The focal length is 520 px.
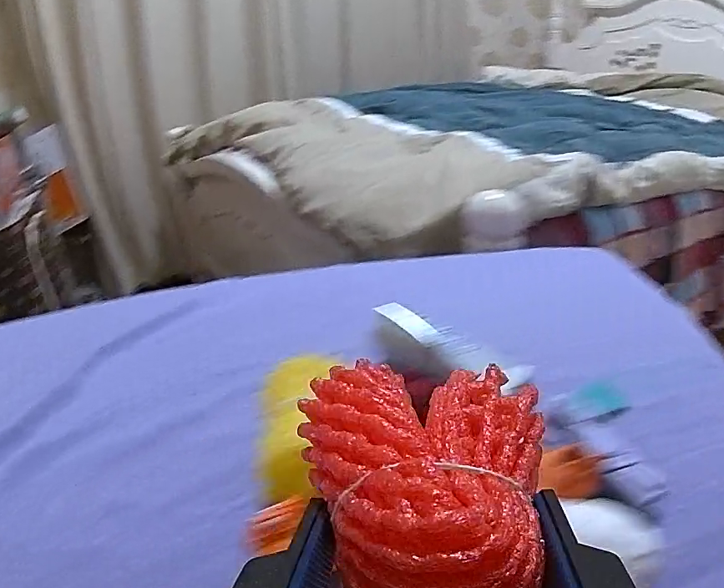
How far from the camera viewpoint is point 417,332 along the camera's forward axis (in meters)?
0.296

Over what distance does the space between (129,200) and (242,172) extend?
1096 mm

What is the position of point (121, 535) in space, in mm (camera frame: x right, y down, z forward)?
(-126, 114, 218)

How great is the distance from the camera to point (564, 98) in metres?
1.553

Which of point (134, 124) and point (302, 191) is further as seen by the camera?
point (134, 124)

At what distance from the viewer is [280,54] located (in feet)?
6.218

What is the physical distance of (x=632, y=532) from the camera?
0.500ft

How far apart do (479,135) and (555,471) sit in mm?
683

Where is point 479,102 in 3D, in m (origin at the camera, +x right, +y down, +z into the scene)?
(0.295, -0.521, 1.279)

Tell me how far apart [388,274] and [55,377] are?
0.296 metres

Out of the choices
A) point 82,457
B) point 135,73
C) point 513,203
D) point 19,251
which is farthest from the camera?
point 135,73

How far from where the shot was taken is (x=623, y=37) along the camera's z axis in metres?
2.041

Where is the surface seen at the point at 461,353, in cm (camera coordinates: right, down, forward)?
(5.6, 3.4, 28.6)

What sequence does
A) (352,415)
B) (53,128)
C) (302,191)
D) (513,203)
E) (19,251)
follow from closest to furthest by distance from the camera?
1. (352,415)
2. (513,203)
3. (302,191)
4. (19,251)
5. (53,128)

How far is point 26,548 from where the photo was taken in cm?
21.0

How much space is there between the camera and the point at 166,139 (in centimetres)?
180.6

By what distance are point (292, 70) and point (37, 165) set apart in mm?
1058

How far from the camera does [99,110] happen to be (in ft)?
5.384

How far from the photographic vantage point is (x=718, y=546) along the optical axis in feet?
0.537

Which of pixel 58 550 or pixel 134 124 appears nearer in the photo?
pixel 58 550

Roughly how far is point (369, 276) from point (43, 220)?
1188 millimetres

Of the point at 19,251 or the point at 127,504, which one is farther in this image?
the point at 19,251

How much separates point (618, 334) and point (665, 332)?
3.9 cm
